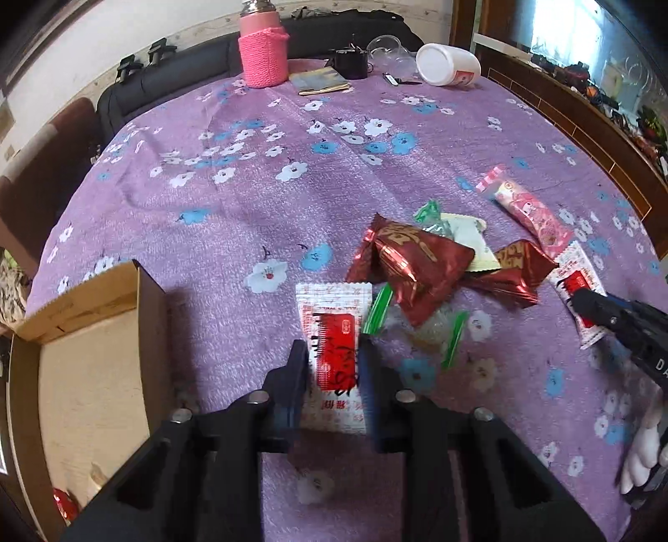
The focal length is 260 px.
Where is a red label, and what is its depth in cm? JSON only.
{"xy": [335, 375], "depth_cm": 10.8}
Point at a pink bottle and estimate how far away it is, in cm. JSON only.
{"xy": [261, 74], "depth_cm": 31.2}
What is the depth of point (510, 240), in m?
0.162
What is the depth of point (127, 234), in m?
0.173
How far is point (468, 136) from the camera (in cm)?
23.8
